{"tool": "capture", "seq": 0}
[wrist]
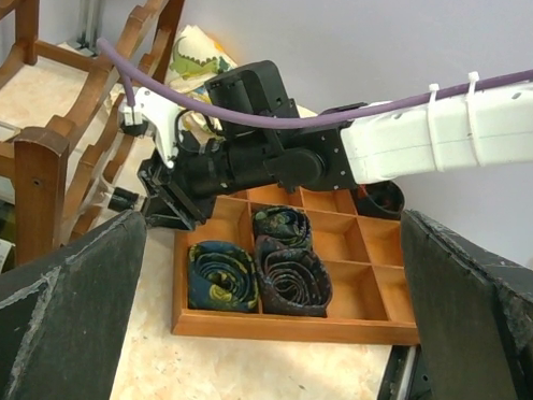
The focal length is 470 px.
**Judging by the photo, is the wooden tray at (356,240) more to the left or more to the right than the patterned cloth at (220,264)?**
right

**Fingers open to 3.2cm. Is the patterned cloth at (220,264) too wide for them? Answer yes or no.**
Yes

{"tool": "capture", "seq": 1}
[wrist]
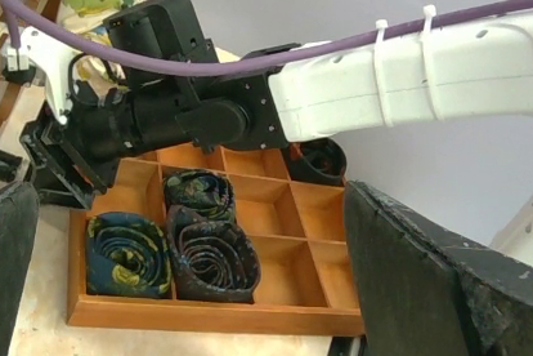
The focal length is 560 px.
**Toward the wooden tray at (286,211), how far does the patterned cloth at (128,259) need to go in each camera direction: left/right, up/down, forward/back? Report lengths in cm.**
right: 17.4; up: 2.5; forward: 13.6

